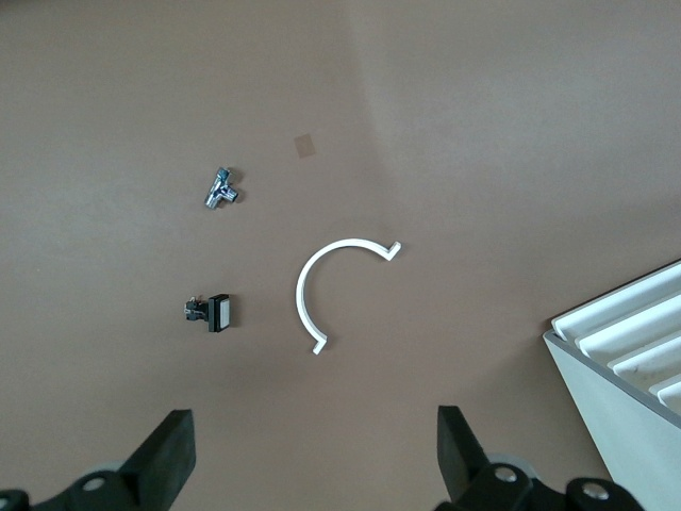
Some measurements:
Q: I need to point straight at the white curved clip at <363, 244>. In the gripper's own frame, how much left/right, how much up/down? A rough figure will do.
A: Right 4 centimeters / up 5 centimeters.
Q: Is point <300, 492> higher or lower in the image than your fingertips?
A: Lower.
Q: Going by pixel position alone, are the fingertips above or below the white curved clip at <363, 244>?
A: Below.
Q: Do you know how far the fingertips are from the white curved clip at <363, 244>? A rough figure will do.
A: About 43 centimeters.
